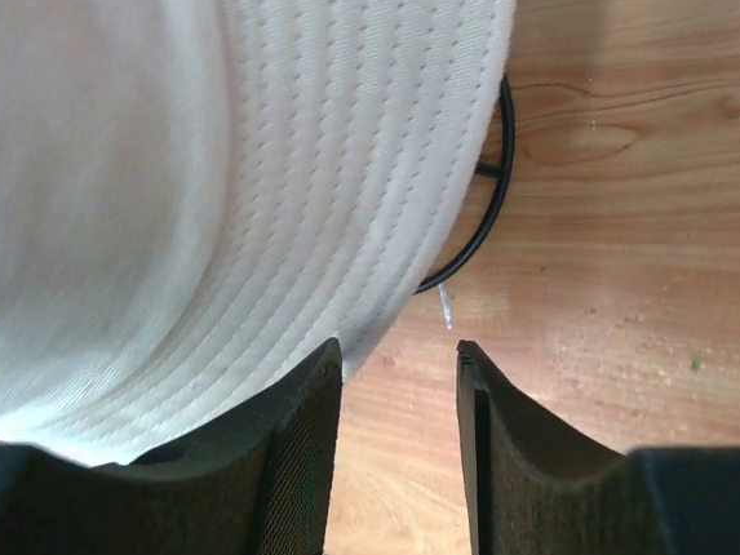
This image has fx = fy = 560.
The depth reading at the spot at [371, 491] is 297 millimetres.
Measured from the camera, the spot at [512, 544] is 65 millimetres away.
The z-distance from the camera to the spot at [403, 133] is 146 millimetres.
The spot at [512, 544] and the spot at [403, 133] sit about 107 millimetres from each other.
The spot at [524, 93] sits 220 millimetres from the camera.
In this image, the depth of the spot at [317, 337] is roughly 157 millimetres.
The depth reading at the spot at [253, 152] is 144 millimetres.
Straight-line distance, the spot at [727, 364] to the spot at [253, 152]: 169 millimetres.
